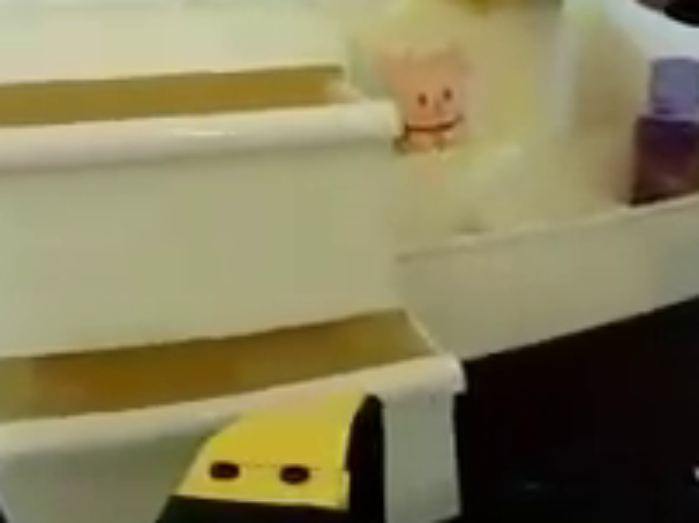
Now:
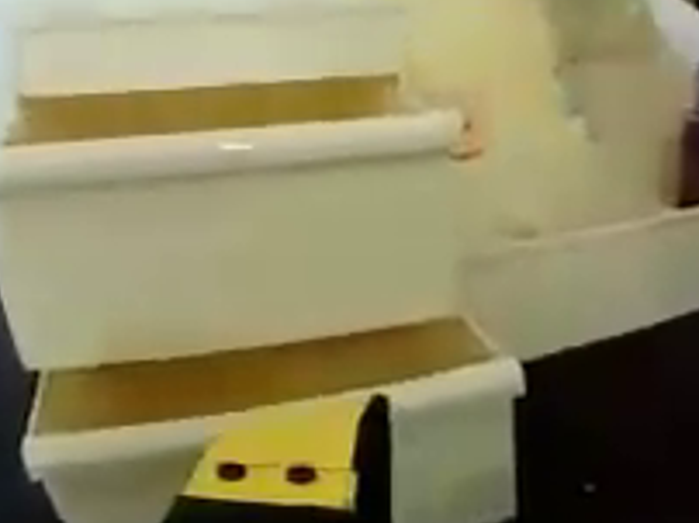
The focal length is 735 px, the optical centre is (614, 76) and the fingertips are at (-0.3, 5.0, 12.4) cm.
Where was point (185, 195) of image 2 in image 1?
[123, 184]
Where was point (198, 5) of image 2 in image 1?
out of view
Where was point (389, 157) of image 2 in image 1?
[328, 148]
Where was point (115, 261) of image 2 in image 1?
[53, 250]
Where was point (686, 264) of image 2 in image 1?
[637, 263]
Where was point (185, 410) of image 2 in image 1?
[122, 402]
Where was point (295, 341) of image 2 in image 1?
[236, 334]
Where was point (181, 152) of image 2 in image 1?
[121, 140]
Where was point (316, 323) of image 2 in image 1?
[256, 316]
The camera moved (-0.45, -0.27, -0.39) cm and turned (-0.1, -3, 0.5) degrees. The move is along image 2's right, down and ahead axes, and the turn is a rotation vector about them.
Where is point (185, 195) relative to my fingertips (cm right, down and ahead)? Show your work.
Same point in image 1: (123, 184)
Lens distortion: too large to triangulate
Depth by eye ≈ 14.9 cm
Right of the camera ≈ -10.0 cm
Down from the camera ≈ 2.8 cm
Offset = (right, down, depth) − fingertips = (-10.0, 2.8, 14.9) − (-0.3, 5.0, 12.4) = (-9.7, -2.2, 2.5) cm
Would the fingertips close on that exact spot? no
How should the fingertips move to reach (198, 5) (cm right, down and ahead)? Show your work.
Same point in image 1: out of view, so can't triangulate
Depth by eye ≈ 20.3 cm
Right of the camera ≈ -13.0 cm
Down from the camera ≈ -2.2 cm
Offset = (right, down, depth) − fingertips = (-13.0, -2.2, 20.3) − (-0.3, 5.0, 12.4) = (-12.7, -7.2, 7.9) cm
Would the fingertips close on that exact spot? no
